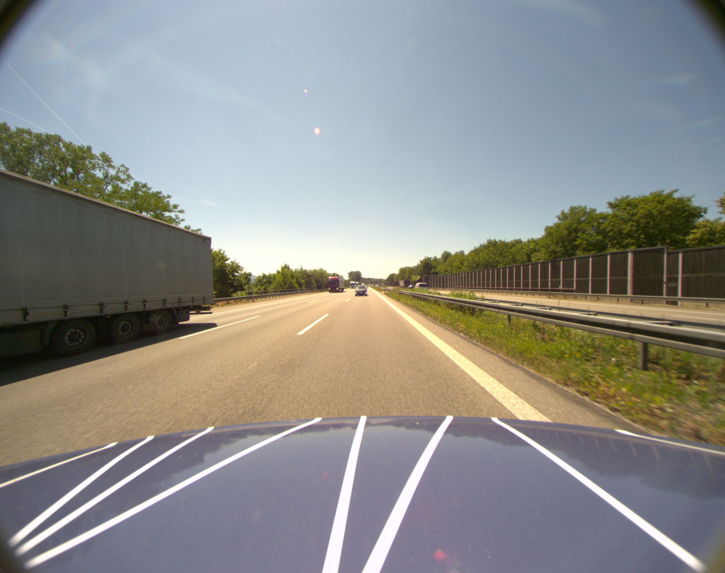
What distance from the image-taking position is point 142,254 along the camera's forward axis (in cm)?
825

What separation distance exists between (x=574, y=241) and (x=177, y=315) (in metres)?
39.8

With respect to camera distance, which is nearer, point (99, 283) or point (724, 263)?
point (99, 283)

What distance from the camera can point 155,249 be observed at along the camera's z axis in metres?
8.79

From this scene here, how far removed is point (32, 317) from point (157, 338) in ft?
12.1

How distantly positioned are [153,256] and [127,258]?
1.00 meters

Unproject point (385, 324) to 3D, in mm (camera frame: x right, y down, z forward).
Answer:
(850, 1432, 10316)

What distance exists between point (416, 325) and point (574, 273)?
2956cm

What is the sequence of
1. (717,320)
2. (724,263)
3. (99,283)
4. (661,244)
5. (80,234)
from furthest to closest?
(661,244)
(724,263)
(717,320)
(99,283)
(80,234)

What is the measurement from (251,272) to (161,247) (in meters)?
29.3

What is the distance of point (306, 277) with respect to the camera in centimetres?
7510

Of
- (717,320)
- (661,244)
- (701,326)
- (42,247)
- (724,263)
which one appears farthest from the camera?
(661,244)

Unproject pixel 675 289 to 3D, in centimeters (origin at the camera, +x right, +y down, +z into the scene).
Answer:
(2491, 0, 2032)

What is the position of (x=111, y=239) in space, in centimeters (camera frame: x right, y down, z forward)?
(-723, -141, 728)

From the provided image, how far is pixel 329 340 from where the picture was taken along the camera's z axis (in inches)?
305

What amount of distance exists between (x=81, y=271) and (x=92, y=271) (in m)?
0.23

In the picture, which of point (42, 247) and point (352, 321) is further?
point (352, 321)

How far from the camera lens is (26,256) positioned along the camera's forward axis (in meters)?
5.43

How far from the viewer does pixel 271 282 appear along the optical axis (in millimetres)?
58336

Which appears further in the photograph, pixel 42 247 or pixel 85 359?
pixel 85 359

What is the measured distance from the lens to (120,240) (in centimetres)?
758

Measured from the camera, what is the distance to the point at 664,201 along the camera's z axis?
2471cm

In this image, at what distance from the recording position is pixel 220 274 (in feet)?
101
